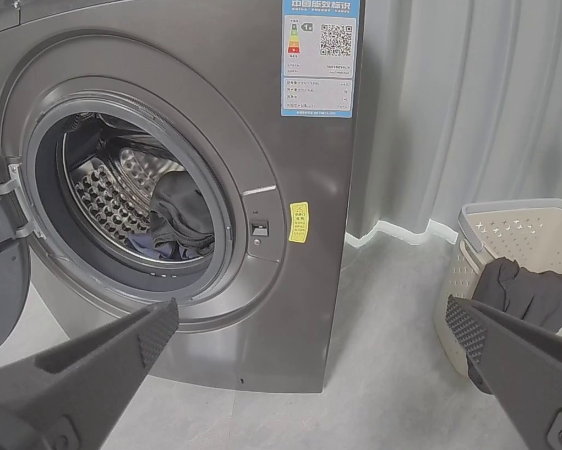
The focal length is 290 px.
pixel <159, 388> or pixel <387, 105> nearer camera:
pixel <159, 388>
the drum at <110, 179> camera range:
0.65 meters
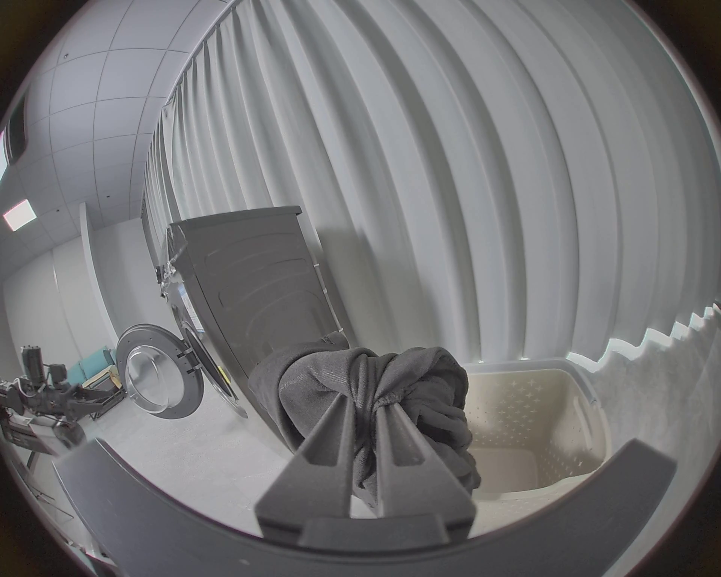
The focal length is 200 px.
pixel <510, 400> or pixel <385, 137> nearer camera:
pixel <510, 400>
pixel <237, 184> camera range:
0.95 meters
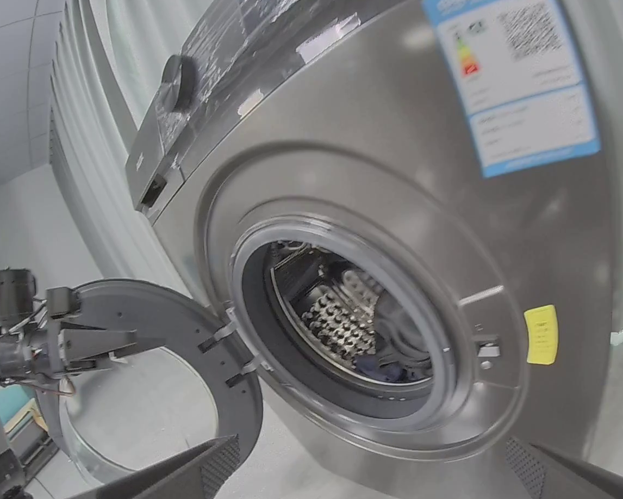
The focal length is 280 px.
pixel <405, 419> or pixel <200, 381> nearer camera:
pixel <405, 419>
pixel <615, 184> camera range:
0.10 meters
